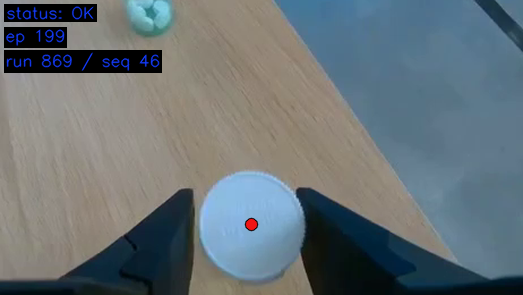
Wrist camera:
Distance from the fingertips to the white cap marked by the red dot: 2 cm.
